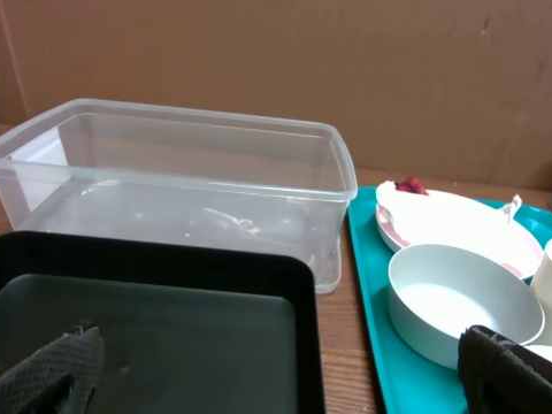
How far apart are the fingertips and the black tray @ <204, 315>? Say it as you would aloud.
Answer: nine inches
